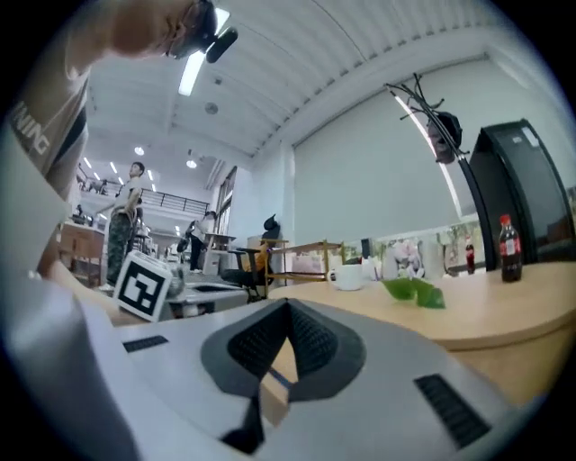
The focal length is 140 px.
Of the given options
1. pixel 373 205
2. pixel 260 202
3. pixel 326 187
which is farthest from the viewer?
pixel 260 202

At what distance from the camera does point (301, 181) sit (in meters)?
1.980

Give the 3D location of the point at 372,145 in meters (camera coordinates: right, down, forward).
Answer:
(0.903, -0.948, 1.226)

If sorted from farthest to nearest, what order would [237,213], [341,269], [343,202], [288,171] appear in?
1. [237,213]
2. [288,171]
3. [343,202]
4. [341,269]

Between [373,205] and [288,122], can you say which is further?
[288,122]

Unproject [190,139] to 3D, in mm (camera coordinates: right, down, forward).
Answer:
(-1960, -1811, 2018)

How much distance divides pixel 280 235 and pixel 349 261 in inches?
33.91

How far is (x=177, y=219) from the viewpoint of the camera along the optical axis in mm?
6129

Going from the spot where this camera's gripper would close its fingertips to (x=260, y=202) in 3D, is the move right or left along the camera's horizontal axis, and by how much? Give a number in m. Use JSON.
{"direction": "left", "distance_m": 0.521}

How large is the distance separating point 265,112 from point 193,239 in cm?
277.4

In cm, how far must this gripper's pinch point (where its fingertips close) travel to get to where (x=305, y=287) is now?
52.8

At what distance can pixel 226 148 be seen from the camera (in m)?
2.539

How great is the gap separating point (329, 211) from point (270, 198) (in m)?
1.020

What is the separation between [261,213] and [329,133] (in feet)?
5.417

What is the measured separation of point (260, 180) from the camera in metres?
2.540

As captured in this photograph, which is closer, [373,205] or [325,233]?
[373,205]

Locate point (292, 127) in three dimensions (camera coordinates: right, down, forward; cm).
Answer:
(4.6, -176.0, 198.4)

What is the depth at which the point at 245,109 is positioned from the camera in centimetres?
180.2

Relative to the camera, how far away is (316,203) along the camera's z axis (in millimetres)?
1704

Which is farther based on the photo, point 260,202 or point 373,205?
point 260,202

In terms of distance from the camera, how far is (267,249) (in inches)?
48.70

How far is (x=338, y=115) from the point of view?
63.21 inches

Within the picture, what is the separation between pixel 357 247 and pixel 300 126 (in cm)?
208.0

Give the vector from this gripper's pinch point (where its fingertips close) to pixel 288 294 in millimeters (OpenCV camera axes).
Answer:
(1, 174, 354)

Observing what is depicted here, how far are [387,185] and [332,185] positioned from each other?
24.85 inches

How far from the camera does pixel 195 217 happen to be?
6.708m

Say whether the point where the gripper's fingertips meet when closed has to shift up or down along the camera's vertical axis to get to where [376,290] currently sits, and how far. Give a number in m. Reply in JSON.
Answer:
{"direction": "down", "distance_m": 0.160}
